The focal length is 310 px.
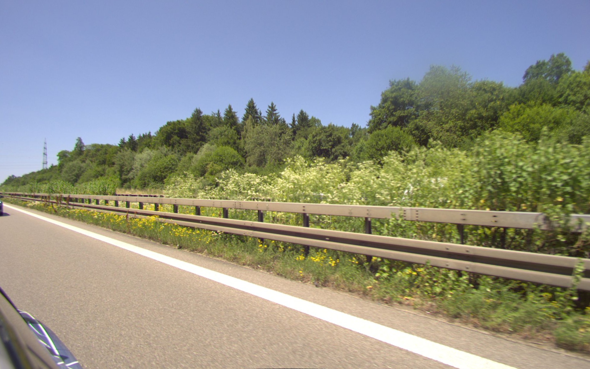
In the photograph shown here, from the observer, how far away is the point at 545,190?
11.4 ft

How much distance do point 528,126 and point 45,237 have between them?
35.2m

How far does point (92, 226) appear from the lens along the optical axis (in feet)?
39.6

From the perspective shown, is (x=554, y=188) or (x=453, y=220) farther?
(x=453, y=220)

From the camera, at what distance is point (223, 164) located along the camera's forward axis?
202ft

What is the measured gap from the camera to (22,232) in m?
10.8

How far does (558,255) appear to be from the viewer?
3.09 meters

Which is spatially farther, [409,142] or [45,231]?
[409,142]

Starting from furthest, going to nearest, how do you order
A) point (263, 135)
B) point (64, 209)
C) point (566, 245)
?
point (263, 135)
point (64, 209)
point (566, 245)

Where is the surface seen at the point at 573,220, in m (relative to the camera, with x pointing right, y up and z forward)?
(2.90, -0.37, 3.14)

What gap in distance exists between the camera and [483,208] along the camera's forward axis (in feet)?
13.1

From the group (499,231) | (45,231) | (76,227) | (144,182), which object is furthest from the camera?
(144,182)

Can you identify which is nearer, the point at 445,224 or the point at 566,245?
the point at 566,245

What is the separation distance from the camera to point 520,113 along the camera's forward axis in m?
28.9

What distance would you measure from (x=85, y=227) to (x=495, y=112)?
40.6 metres

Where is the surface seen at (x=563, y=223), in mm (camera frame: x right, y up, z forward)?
(2845, -407, 3198)

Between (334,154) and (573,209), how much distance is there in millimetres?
49311

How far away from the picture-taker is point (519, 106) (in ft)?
93.5

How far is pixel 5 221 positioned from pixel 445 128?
39332mm

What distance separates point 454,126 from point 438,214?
128ft

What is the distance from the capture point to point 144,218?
9.43m

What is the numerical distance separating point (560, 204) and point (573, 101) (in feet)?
116

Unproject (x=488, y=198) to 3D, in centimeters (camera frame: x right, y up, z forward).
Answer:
(254, -19, 392)
